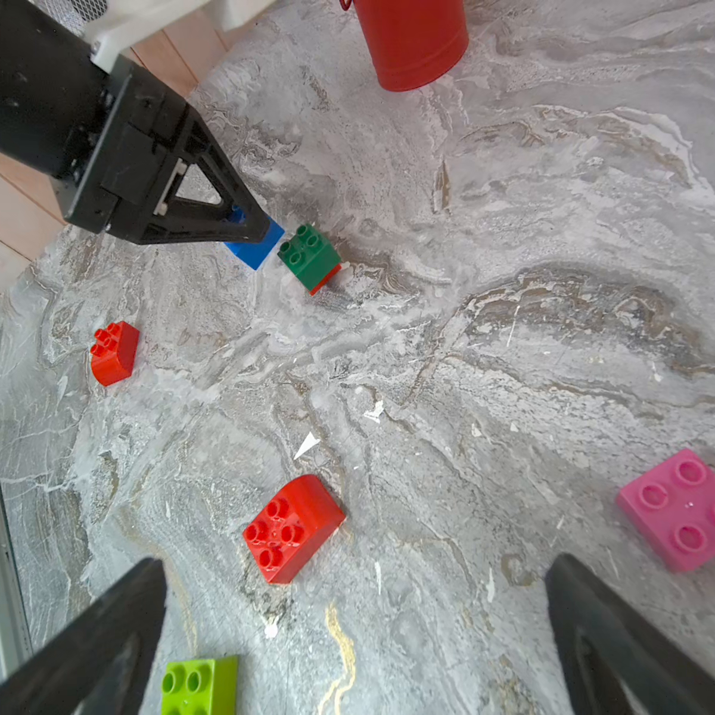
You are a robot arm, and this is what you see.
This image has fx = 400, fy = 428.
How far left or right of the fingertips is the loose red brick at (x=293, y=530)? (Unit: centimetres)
3.6 cm to the left
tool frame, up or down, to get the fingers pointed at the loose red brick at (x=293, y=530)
down
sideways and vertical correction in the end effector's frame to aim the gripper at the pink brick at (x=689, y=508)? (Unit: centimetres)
12.7 cm to the right, 3.2 cm down
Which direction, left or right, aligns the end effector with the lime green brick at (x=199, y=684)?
left
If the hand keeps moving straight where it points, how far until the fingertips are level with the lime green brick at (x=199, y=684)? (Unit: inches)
1.8 in
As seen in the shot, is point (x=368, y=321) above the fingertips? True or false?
true
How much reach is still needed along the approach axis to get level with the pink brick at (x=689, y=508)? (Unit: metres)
0.052 m
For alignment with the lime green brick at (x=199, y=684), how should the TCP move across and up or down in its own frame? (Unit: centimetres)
8.0 cm to the left, 13.7 cm down
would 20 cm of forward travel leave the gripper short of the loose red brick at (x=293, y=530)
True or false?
false
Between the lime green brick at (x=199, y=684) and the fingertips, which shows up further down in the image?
the lime green brick at (x=199, y=684)
